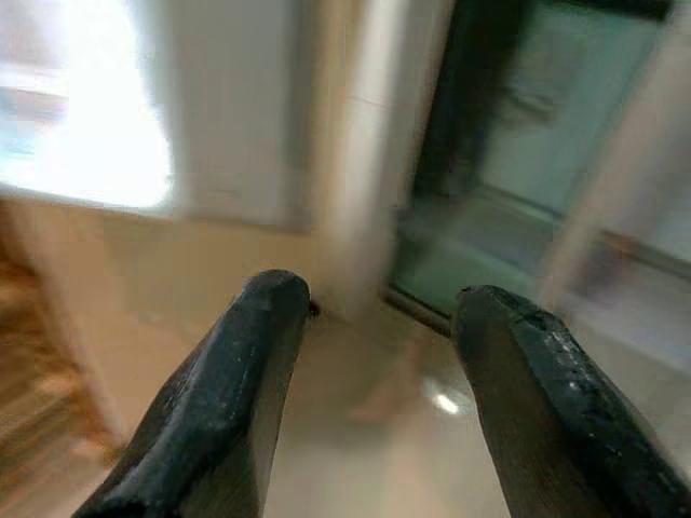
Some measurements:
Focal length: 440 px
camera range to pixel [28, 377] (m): 0.699
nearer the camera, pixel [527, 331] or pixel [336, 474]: pixel [527, 331]
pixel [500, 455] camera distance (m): 0.078
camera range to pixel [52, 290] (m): 0.569
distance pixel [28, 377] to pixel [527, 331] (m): 0.848
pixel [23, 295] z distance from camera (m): 0.569
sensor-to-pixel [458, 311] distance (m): 0.103
